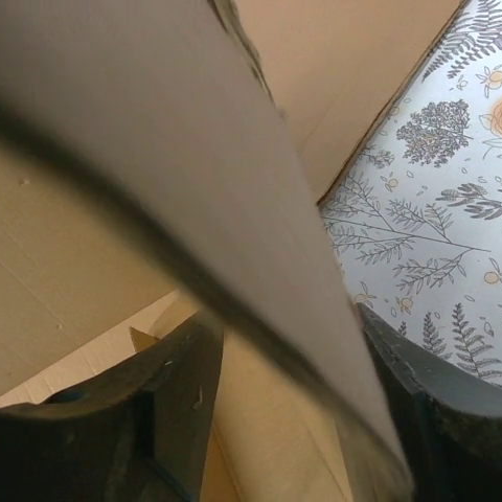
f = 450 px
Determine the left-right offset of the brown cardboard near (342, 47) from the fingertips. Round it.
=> 5 centimeters right
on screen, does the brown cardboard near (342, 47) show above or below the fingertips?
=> above
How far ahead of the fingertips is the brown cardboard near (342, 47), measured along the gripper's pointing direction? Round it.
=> roughly 36 centimeters
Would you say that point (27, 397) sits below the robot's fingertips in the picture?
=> yes
